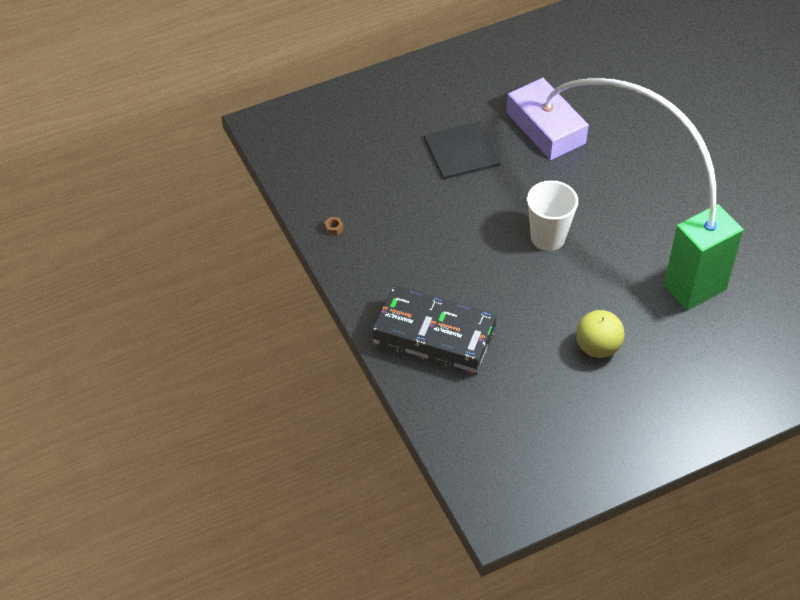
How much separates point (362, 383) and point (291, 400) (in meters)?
0.144

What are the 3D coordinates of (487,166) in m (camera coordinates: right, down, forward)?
(0.140, -0.213, 2.427)

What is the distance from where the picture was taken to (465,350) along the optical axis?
2168mm

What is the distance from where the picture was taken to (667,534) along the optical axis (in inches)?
110.22

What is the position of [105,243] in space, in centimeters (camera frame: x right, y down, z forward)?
(-62.4, -12.0, 321.8)

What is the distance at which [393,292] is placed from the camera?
2.231 metres

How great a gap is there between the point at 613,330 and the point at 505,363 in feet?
0.535

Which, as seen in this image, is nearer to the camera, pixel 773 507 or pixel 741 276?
pixel 741 276

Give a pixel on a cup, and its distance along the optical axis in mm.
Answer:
(551, 213), 2340 mm

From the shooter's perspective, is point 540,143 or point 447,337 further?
point 540,143

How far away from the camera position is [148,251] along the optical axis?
126.17 inches

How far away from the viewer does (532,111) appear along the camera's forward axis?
2.444m

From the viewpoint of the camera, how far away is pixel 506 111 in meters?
2.503

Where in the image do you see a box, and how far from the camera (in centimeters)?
[434, 329], 219.0 centimeters

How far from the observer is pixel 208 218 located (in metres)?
3.260

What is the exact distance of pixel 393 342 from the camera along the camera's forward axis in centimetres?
219.9

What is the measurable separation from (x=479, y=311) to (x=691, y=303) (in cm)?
31.8

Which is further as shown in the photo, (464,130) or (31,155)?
(31,155)

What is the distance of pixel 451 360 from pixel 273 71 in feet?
5.016
